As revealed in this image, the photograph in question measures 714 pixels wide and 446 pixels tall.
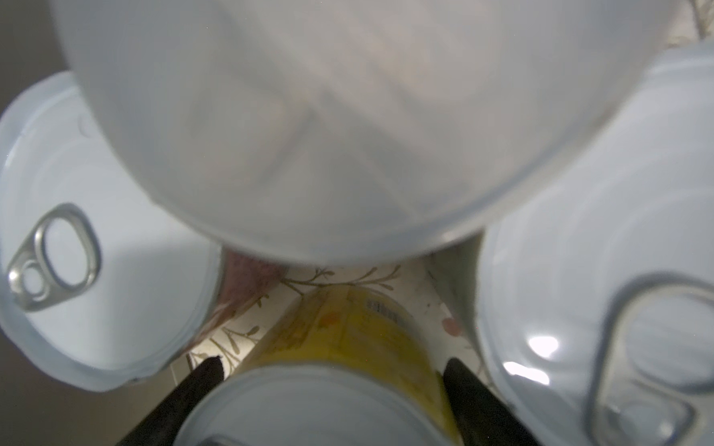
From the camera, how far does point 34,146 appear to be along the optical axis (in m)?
0.063

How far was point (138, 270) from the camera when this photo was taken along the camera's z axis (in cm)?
6.2

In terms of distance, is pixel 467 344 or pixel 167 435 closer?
pixel 167 435

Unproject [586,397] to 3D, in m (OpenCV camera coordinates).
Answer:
(0.041, 0.030, 0.054)

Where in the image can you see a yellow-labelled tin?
(349, 331)

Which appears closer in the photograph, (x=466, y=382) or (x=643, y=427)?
(x=643, y=427)

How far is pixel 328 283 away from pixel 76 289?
8.1 cm

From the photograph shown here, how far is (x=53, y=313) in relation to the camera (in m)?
0.065

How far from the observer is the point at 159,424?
61 mm

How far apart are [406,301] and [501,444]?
5.5 centimetres

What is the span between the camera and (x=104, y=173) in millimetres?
61

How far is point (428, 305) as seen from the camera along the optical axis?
115 millimetres

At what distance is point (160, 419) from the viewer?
0.063 m

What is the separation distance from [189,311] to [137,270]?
17 mm

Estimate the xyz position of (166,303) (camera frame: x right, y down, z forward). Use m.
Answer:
(-0.047, 0.018, 0.062)

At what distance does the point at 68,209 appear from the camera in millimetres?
63

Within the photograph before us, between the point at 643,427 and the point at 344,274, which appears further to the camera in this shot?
the point at 344,274
